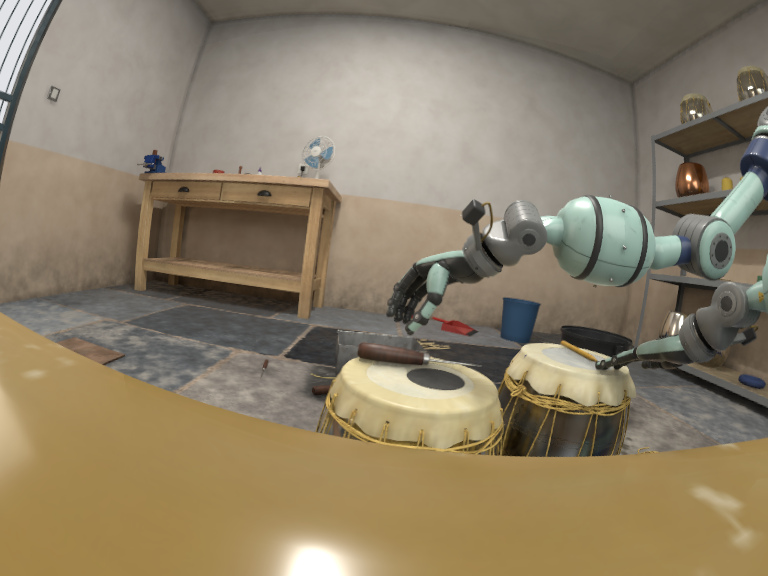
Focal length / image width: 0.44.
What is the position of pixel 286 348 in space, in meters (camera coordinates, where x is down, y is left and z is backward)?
(0.269, 0.433, -1.443)

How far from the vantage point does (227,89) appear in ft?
8.176

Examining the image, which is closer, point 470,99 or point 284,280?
point 284,280

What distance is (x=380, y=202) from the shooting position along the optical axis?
2.595m

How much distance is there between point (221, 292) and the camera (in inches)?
102.29

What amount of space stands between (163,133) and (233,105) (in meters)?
0.688

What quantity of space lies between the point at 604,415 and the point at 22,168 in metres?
2.612

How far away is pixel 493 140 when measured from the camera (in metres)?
2.539

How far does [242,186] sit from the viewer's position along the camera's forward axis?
2030 millimetres

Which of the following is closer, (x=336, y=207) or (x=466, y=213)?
(x=466, y=213)

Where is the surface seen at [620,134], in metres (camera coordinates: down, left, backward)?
(-1.505, -2.318, -2.508)

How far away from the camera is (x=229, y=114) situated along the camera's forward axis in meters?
2.517

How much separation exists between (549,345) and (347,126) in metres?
2.461

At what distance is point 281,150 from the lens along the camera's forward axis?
2.554 metres

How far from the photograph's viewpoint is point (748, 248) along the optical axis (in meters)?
1.273

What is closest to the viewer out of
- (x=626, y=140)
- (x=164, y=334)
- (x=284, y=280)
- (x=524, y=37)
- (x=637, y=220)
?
(x=637, y=220)

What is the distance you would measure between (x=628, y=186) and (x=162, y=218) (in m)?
4.402

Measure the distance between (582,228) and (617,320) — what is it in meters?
3.077

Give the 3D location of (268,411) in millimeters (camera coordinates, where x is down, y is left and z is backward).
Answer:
(340, 318, -852)

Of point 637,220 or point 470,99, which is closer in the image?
point 637,220

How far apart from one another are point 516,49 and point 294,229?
2637 mm

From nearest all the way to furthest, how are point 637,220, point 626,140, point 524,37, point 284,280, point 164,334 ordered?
1. point 637,220
2. point 164,334
3. point 284,280
4. point 524,37
5. point 626,140

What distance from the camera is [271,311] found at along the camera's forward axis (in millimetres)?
2173
